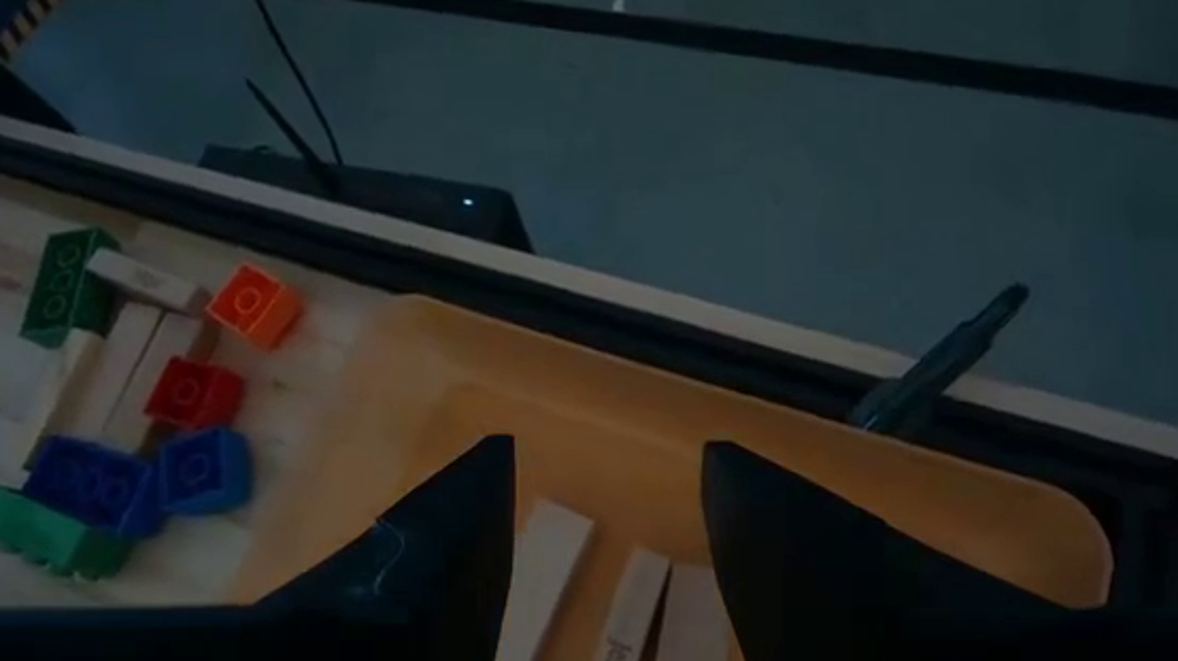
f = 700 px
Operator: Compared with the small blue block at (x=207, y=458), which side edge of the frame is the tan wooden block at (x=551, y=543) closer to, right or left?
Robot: Right.
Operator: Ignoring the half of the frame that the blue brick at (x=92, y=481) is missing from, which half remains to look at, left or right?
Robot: Left.
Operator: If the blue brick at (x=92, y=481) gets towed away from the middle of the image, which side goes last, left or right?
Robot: Right.
